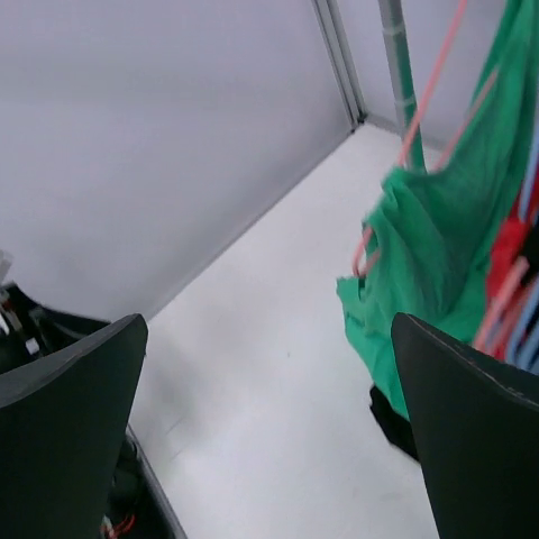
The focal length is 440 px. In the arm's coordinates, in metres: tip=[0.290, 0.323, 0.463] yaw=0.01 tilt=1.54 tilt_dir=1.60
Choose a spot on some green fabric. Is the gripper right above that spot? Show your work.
Green fabric: pixel (435, 221)
Going straight down, the gripper lands at: (426, 522)
Error right in the image ≈ 0.077 m
Error up in the image ≈ 0.200 m
Image right, in the arm's axes = (cos(yaw), sin(yaw)) = (cos(0.01), sin(0.01)) = (1.000, 0.010)
Image up, in the arm's axes = (-sin(yaw), cos(yaw)) = (-0.010, 1.000)
Move = error right * image right + error up * image up = 0.077 * (1.000, 0.010) + 0.200 * (-0.010, 1.000) = (0.075, 0.201) m
Target = tip + move = (0.290, 0.323) + (0.075, 0.201) = (0.365, 0.524) m
Length of the move = sqrt(0.075^2 + 0.201^2) = 0.215 m
Lined up (within 0.02 m)? 0.215 >= 0.02, so no
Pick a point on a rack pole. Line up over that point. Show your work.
Rack pole: pixel (390, 23)
Going straight down, the gripper lands at: (426, 522)
Error right in the image ≈ 0.084 m (measured parallel to the ground, though from here the point appears left of the landing spot)
Error up in the image ≈ 0.367 m
Image right, in the arm's axes = (cos(yaw), sin(yaw)) = (cos(0.01), sin(0.01)) = (1.000, 0.010)
Image up, in the arm's axes = (-sin(yaw), cos(yaw)) = (-0.010, 1.000)
Move = error right * image right + error up * image up = 0.084 * (1.000, 0.010) + 0.367 * (-0.010, 1.000) = (0.080, 0.368) m
Target = tip + move = (0.290, 0.323) + (0.080, 0.368) = (0.370, 0.691) m
Length of the move = sqrt(0.080^2 + 0.368^2) = 0.377 m
Lined up before the move (within 0.02 m)? 0.377 >= 0.02, so no
